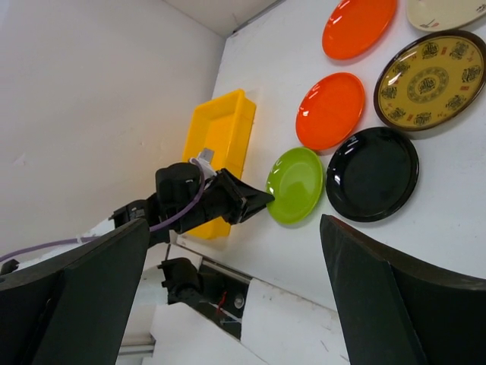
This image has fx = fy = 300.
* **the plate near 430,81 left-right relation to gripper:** Right
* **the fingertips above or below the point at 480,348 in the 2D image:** Above
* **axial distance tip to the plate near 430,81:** 0.304 m
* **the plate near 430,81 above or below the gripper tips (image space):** Above
